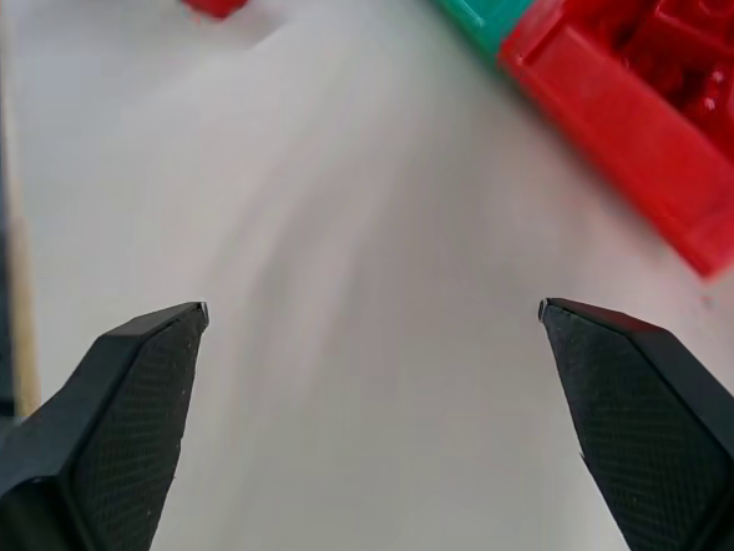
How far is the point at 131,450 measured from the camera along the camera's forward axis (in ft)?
0.214

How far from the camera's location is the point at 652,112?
0.516 feet

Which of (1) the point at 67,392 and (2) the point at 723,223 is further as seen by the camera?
(2) the point at 723,223

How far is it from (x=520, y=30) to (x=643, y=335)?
0.153 m

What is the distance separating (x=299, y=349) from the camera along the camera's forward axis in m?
0.170

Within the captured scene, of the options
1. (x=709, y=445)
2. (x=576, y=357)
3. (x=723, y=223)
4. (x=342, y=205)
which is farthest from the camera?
(x=342, y=205)

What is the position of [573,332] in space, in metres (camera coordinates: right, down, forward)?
(0.038, 0.010, 0.091)

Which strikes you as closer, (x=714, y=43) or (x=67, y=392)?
(x=67, y=392)

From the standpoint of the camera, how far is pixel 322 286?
18.4 centimetres

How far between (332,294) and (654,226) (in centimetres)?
11.0

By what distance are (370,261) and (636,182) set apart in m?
0.093

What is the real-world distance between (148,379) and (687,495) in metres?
0.074

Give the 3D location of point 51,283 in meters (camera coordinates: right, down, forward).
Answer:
(-0.123, 0.003, 0.186)

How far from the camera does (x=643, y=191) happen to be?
0.520 feet

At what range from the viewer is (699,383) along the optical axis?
0.066 metres

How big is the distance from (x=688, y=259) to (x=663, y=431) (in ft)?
0.357

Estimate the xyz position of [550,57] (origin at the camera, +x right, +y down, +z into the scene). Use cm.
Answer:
(6.7, -8.0, 18.1)

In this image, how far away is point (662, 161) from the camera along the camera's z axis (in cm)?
15.6

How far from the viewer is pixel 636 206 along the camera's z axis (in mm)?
164

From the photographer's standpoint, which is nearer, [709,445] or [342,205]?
[709,445]

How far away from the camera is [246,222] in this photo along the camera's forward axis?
201 millimetres

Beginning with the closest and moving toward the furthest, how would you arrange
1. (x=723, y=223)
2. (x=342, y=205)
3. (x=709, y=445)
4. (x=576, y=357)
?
(x=709, y=445) < (x=576, y=357) < (x=723, y=223) < (x=342, y=205)
